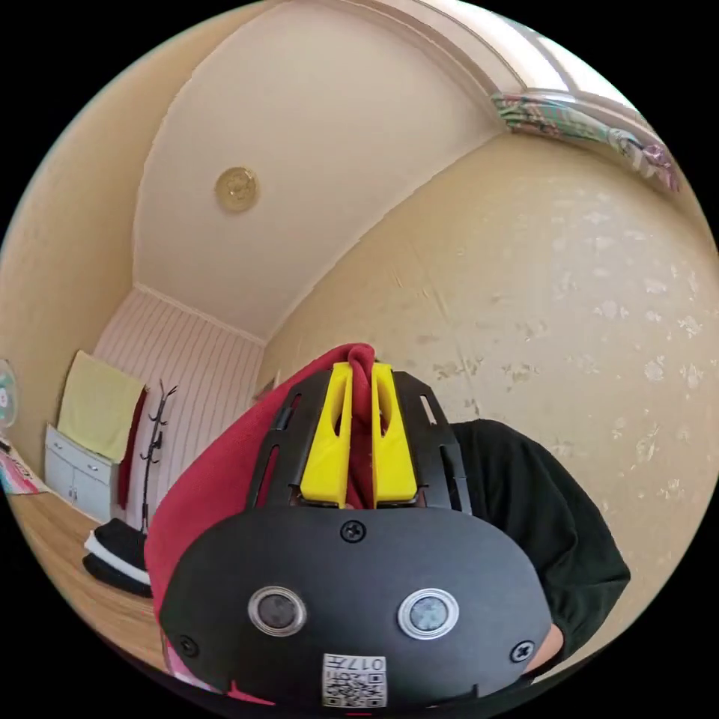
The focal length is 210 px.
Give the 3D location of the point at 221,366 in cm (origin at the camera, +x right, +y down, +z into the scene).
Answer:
(-190.2, 2.3, 250.1)

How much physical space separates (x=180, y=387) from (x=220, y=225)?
1939 millimetres

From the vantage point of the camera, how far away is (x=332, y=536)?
0.148ft

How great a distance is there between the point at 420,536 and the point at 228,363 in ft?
10.30

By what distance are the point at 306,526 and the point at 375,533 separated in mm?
19

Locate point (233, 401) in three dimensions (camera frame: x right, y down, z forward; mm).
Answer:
(-1690, 475, 2466)

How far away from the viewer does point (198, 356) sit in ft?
7.66

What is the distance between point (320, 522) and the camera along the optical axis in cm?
4.8

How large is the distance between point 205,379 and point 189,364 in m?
0.30

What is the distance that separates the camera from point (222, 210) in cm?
144.5

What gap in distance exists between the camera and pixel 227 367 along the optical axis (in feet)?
8.38

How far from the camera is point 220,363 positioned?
2.51 meters

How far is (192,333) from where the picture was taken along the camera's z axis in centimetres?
236.6

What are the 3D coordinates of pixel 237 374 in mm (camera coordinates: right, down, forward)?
(-1711, 136, 2612)

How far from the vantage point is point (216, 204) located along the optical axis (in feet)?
4.50

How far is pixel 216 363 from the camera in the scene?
247.0cm
